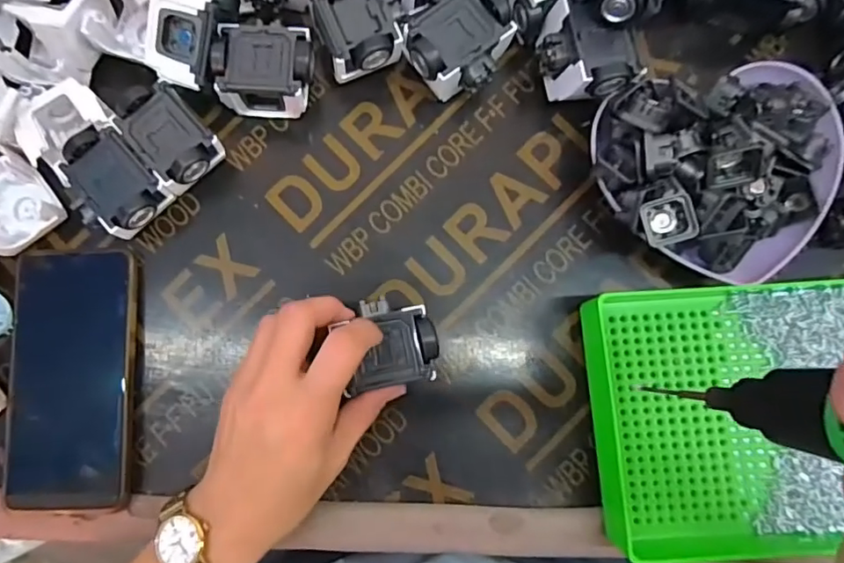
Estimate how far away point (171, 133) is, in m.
0.323
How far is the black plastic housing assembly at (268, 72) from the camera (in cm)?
34.6
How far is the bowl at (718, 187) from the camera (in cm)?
32.1
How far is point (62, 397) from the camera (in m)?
0.336
